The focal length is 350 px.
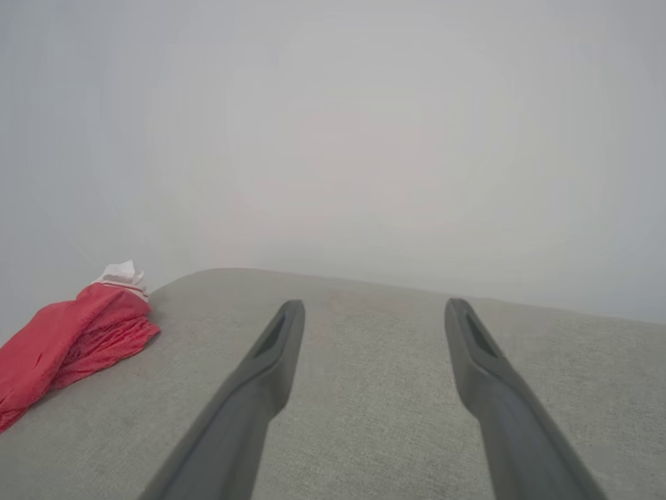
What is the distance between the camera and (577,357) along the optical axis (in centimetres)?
29.2

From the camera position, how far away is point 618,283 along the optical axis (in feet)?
1.488

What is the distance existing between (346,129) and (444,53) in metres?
0.188

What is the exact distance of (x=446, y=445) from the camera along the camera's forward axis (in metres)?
0.247

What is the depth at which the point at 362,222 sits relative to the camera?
63.2cm

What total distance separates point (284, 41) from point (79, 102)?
57.9cm

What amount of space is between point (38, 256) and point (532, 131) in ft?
3.587

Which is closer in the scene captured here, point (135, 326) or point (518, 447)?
point (518, 447)

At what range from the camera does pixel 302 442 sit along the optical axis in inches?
11.08

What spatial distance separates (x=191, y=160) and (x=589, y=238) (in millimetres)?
776

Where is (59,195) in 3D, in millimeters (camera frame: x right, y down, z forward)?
(-672, -134, 903)

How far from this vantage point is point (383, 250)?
0.634 meters

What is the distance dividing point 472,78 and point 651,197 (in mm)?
278

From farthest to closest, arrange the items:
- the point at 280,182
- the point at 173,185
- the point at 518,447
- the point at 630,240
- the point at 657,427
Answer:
the point at 173,185 → the point at 280,182 → the point at 630,240 → the point at 657,427 → the point at 518,447

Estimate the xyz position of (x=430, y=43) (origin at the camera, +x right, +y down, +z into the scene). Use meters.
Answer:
(0.133, -0.281, 0.454)

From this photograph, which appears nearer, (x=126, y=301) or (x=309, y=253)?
(x=126, y=301)

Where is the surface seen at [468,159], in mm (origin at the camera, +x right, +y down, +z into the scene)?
(200, -133, 492)

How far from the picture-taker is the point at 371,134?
55.2 centimetres

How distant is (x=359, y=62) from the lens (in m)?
0.514

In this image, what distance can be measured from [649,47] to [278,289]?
54.8 centimetres

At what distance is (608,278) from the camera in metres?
0.457

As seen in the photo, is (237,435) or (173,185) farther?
(173,185)

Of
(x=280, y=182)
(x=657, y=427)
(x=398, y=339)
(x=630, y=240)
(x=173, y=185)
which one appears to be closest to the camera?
(x=657, y=427)
